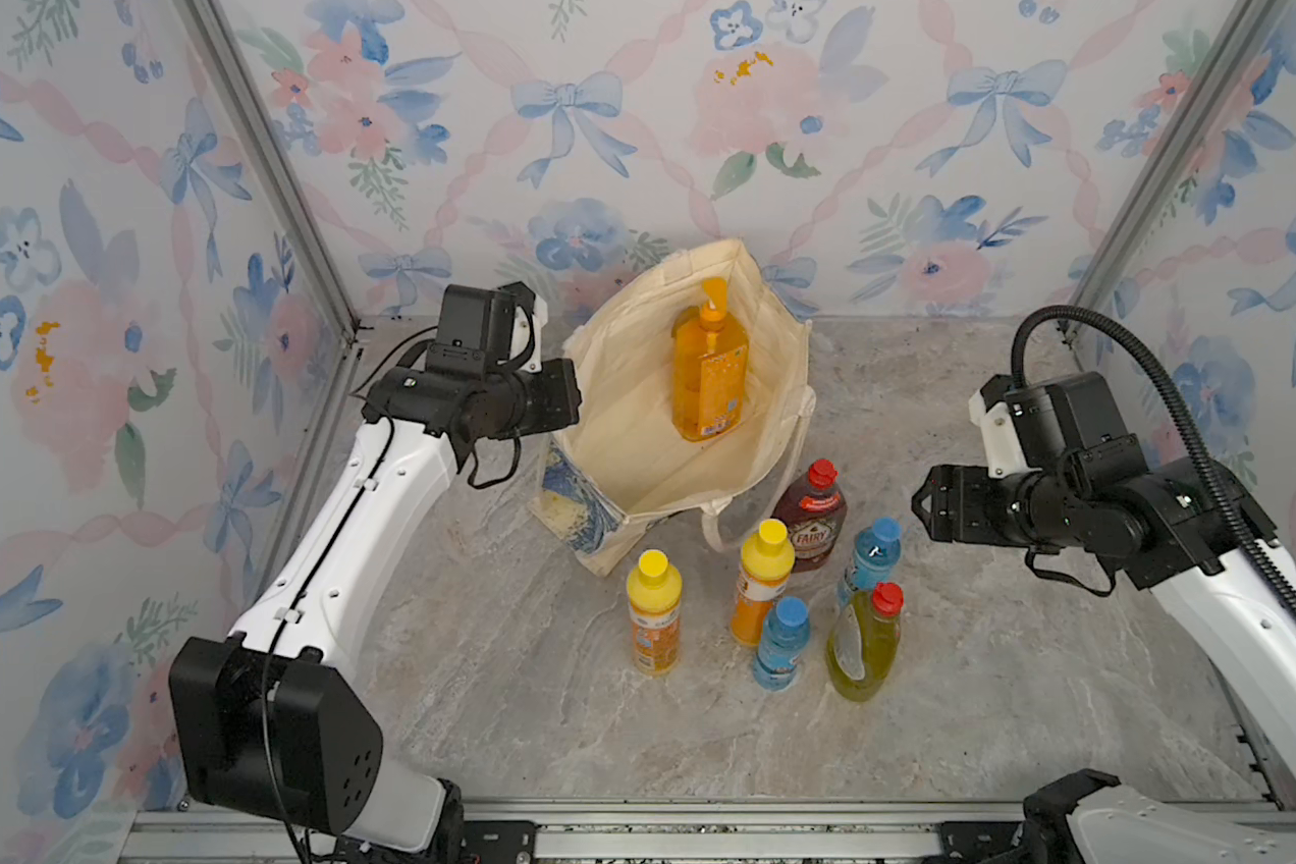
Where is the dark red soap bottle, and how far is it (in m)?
(812, 510), 0.855 m
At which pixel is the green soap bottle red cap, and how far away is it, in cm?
(861, 647), 78.4 cm
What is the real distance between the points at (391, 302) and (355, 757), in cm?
90.8
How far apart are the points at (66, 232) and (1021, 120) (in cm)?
107.7
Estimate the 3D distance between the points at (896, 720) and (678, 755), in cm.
24.7
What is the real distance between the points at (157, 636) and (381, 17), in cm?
74.2
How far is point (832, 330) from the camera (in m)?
1.24
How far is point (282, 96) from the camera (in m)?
0.97
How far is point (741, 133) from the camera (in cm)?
102.3
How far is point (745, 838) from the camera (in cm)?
78.2
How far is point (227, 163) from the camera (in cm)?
96.1
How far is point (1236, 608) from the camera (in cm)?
43.8
